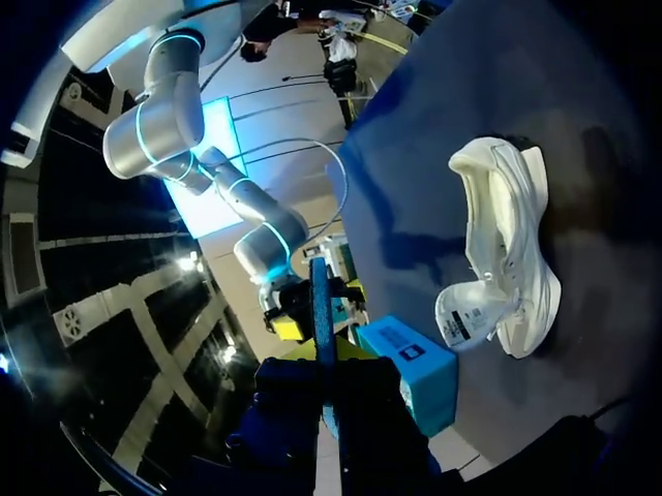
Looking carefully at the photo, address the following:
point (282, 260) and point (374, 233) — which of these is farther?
point (374, 233)

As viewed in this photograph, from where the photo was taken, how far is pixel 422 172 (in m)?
0.380

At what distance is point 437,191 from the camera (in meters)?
0.362

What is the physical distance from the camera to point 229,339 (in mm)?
5812

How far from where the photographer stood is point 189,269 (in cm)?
529.3

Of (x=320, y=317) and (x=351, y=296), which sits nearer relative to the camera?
(x=320, y=317)

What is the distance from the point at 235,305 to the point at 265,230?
2180 millimetres

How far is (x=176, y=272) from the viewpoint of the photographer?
470.5 cm

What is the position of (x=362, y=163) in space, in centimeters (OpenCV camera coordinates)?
(10.2, -27.2, 62.2)

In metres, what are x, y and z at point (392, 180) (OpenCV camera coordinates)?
(0.155, -0.178, 0.498)

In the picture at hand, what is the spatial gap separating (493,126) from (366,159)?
42.5 cm

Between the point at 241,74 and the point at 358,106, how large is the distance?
131.2 centimetres

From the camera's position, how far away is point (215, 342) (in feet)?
17.715

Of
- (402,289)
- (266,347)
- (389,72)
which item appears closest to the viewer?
(402,289)

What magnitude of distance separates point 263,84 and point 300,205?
142.0 cm

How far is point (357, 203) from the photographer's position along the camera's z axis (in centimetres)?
76.4

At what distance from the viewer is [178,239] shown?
5.027 metres

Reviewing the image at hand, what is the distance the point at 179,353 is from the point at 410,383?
5.225 m

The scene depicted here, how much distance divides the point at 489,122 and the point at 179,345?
5.609m

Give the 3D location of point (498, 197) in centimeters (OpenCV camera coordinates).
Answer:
(20.9, -6.9, 20.5)

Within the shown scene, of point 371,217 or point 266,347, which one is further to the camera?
point 266,347

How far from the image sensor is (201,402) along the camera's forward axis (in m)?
3.547

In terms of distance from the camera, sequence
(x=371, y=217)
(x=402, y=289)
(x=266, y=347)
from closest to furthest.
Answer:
(x=402, y=289) < (x=371, y=217) < (x=266, y=347)
